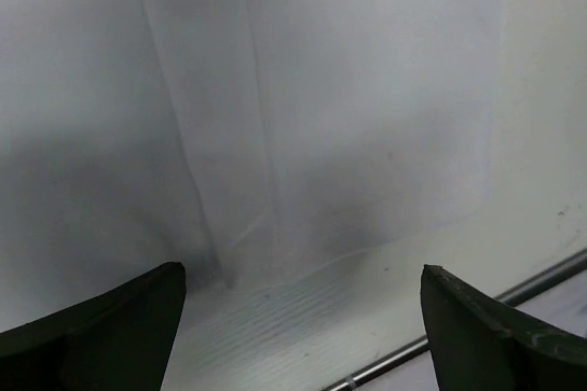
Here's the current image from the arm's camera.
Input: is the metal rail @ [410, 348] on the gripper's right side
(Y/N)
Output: Y
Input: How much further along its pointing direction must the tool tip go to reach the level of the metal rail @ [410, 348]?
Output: About 2.0 centimeters along the axis.
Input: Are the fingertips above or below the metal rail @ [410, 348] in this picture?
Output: The fingertips appear above the metal rail @ [410, 348] in the picture.
